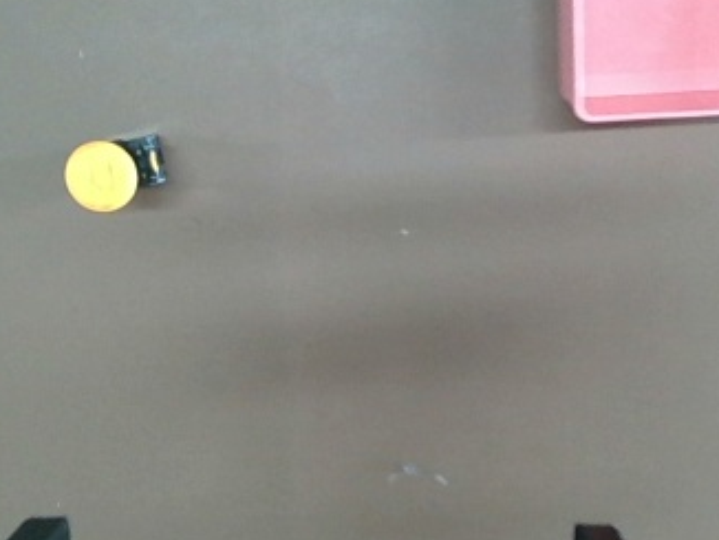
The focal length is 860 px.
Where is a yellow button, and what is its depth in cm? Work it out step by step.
Position in the image: (100, 175)
Opposite edges: (65, 176), (137, 176)
Size in pixels = 137 − 65 = 72 px
Actual size ≈ 3.9 cm
Depth = focal length × actual size ÷ size in pixels = 860 × 3.9 ÷ 72 = 46.6 cm
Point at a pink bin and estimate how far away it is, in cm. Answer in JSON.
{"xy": [698, 12], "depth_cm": 52.6}
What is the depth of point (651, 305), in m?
0.565
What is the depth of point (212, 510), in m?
0.586
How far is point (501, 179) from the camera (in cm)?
54.5
